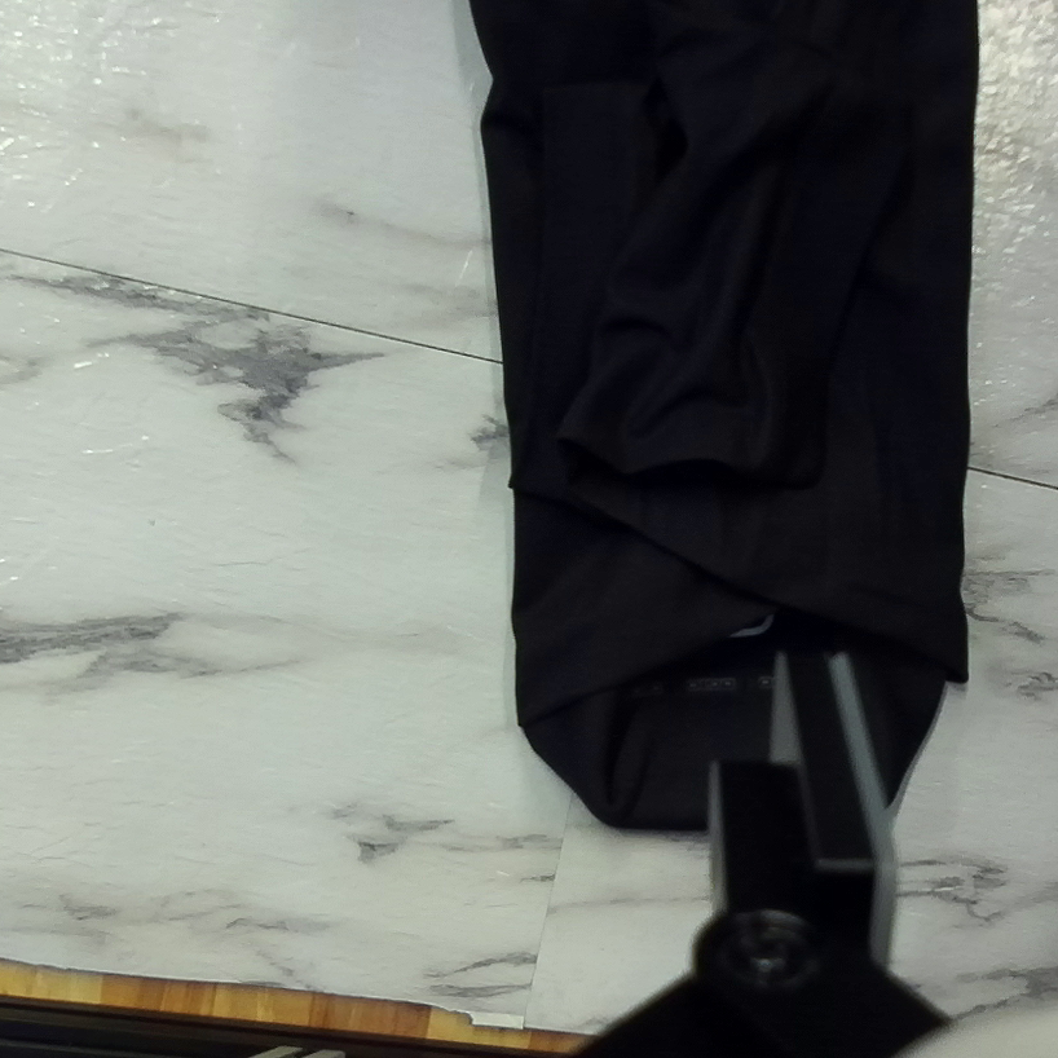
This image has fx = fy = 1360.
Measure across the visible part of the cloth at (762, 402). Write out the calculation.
True size ≈ 18.6 cm
Endpoints: (506, 402), (965, 402)
Size in the image = 965 - 506 = 459 px
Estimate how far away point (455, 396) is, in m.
0.530
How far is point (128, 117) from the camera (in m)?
0.486
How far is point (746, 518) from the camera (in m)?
0.522
